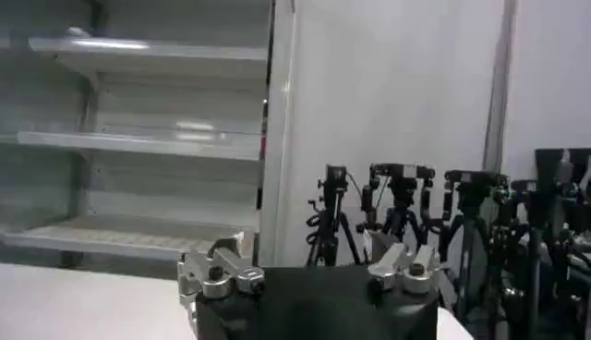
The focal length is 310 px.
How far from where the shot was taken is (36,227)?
1221 mm

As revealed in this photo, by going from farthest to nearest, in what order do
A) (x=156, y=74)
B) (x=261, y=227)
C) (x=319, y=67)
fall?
(x=319, y=67) → (x=156, y=74) → (x=261, y=227)

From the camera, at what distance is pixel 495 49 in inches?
60.13

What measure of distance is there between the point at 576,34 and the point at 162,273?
231.5 centimetres

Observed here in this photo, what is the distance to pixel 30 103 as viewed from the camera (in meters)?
1.145

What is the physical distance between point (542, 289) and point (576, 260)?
0.520 feet

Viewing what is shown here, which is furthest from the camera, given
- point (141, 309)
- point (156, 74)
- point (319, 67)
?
point (319, 67)

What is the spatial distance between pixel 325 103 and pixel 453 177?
2.287ft

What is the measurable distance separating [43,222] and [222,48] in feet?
3.386

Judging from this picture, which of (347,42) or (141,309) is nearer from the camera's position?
(141,309)

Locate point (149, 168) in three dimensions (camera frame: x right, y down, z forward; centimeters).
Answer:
(-70.4, -3.4, 142.7)

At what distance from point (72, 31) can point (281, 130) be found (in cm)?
99.9

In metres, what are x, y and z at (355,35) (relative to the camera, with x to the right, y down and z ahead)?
(0.286, -0.706, 1.537)

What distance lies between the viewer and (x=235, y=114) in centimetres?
142.8

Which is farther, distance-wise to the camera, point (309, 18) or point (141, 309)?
point (309, 18)

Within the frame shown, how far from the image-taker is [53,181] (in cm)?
128.9

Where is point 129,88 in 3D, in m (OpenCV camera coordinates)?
(-0.805, -0.414, 1.439)

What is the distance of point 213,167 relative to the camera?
1.412 meters

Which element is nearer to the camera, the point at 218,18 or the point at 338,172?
the point at 338,172

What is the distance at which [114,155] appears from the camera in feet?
4.703

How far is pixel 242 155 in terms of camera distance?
3.419 feet

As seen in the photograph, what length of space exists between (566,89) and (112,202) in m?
2.312

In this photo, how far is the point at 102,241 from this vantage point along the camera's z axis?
1.083m
